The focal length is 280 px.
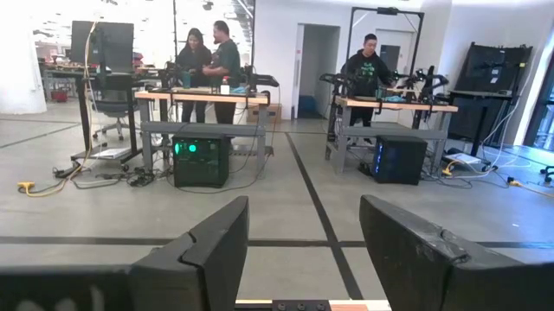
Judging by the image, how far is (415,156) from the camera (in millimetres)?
2921

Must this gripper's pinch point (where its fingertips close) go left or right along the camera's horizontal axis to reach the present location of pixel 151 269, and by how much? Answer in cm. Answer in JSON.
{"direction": "left", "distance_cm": 2.9}

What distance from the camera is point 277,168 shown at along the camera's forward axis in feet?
10.969

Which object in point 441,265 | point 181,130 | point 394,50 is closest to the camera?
point 441,265

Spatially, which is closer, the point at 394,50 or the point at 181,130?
the point at 181,130

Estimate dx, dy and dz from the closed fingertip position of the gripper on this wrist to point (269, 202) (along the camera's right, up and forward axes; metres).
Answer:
(-0.083, -0.389, 2.368)

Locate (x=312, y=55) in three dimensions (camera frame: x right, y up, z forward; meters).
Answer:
(0.813, 2.340, 6.503)

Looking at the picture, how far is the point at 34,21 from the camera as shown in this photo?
4754 mm

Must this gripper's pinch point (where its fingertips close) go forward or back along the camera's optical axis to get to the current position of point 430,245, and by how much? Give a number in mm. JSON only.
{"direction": "back", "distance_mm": 44}

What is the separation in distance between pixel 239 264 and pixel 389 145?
3.053 m

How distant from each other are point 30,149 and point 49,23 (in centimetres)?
280.4

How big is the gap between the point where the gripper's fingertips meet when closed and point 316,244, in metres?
1.909

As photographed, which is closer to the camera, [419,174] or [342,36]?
[419,174]

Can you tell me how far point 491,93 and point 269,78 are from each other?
2.752 m

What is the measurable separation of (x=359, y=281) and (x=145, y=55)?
495.1cm

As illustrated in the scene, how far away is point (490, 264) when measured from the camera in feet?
0.184

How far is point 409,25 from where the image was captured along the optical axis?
12.284ft

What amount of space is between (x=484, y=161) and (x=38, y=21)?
23.812 ft

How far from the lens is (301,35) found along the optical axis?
617.5 centimetres

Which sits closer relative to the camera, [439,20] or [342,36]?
[439,20]

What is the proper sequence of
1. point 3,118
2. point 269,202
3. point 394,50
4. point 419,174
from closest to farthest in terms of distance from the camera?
point 269,202, point 419,174, point 394,50, point 3,118

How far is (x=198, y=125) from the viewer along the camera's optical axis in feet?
8.953

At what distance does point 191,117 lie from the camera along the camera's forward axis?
3129mm

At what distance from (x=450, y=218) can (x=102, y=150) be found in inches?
140.36

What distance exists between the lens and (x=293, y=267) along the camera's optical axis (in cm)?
167.0

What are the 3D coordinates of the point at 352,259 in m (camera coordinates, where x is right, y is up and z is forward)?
(0.476, -0.657, 1.778)

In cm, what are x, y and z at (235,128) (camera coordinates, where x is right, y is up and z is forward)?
(-41.8, 28.0, 279.7)
